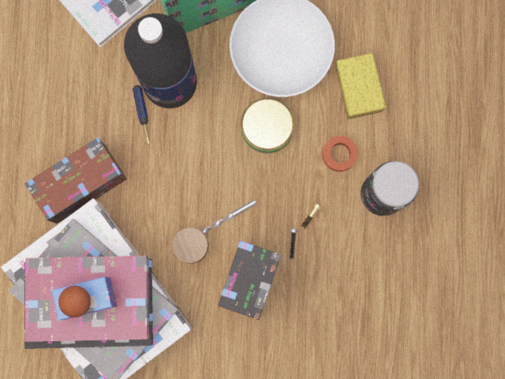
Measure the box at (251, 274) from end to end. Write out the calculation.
Physical size ≈ 9.7 cm
Edge pixels: (238, 313), (261, 247)
Size in pixels = √((261 − 238)² + (313 − 247)²) = 70 px
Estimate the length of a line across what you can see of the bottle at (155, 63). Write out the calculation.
Physical size ≈ 8.7 cm
Edge pixels: (135, 74), (188, 47)
Size in pixels = √((188 − 135)² + (74 − 47)²) = 59 px
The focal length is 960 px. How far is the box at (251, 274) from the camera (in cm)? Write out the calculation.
Depth = focal length × physical size / size in pixels = 960 × 9.7 / 70 = 133.0 cm
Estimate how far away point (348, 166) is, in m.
1.514
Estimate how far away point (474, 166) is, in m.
1.534
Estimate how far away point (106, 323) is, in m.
1.353
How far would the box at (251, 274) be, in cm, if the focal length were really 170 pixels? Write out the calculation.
Depth = focal length × physical size / size in pixels = 170 × 9.7 / 70 = 23.6 cm
